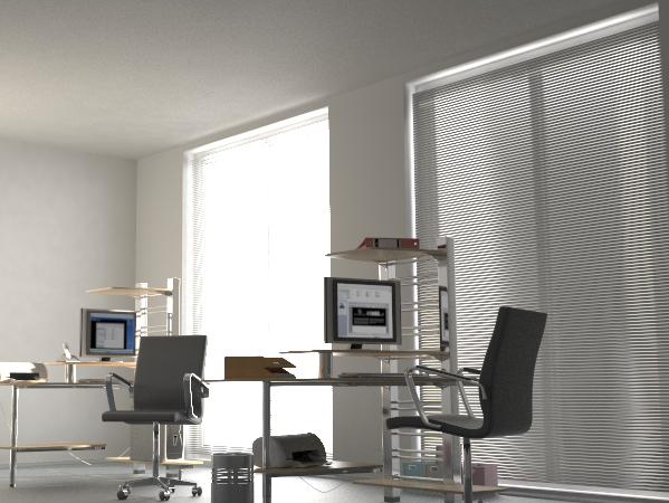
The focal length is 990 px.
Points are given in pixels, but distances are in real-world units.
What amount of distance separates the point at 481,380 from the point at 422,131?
3.12 metres

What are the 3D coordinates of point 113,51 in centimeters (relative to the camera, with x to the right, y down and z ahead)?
(-153, -138, 676)

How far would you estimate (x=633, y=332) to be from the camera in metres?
5.98

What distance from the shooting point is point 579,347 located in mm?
6238

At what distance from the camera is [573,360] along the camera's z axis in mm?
6257

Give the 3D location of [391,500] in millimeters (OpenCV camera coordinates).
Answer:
(341, 1497, 5990)

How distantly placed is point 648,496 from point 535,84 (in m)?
2.68

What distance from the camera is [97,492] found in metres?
6.52

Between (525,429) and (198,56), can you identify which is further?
(198,56)

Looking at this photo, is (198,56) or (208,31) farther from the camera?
(198,56)

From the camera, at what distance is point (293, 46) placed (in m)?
6.75

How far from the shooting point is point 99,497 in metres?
6.18

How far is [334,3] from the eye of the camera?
603 cm

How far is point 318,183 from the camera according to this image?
8.25 meters

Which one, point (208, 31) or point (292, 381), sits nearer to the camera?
point (292, 381)

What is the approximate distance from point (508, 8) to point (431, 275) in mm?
1722

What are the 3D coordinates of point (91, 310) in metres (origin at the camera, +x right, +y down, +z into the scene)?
(-1.90, 0.46, 7.61)

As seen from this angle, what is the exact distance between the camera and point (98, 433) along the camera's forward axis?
367 inches

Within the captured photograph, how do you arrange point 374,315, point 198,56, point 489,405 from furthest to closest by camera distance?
1. point 198,56
2. point 374,315
3. point 489,405

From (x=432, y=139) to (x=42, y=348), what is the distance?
4.20m

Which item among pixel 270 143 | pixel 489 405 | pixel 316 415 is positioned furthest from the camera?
pixel 270 143

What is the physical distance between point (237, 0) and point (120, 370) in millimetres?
4747

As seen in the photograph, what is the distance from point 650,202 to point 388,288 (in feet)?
5.36
